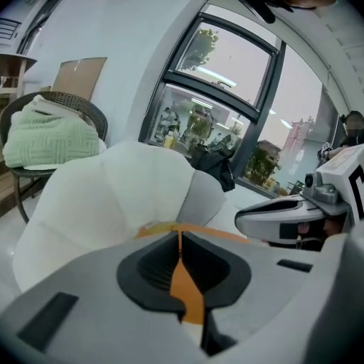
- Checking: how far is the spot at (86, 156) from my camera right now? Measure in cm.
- 29.1 cm
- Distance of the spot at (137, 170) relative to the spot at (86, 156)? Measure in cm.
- 19.5 cm
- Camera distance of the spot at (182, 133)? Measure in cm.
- 95.1 cm
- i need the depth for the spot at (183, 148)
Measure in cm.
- 101.2 cm
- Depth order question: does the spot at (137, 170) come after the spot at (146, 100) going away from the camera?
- No
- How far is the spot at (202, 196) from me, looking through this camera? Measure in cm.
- 55.3 cm
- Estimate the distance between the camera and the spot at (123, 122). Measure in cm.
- 56.1 cm
